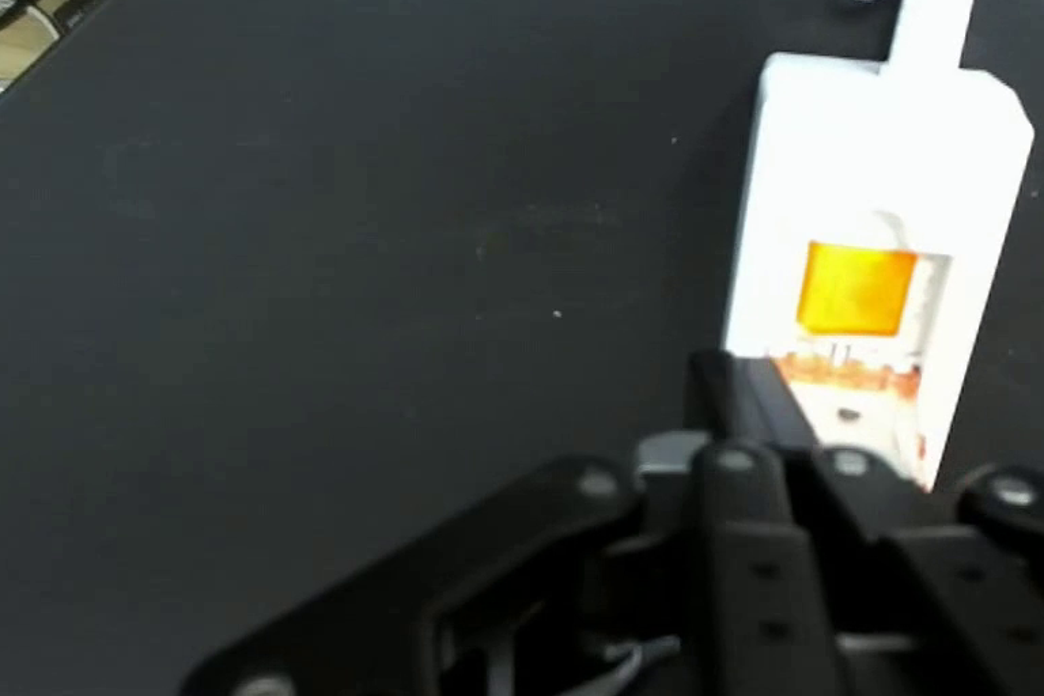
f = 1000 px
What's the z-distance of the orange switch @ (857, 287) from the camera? Approx. 205 mm.
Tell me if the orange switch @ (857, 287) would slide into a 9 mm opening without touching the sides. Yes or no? No.
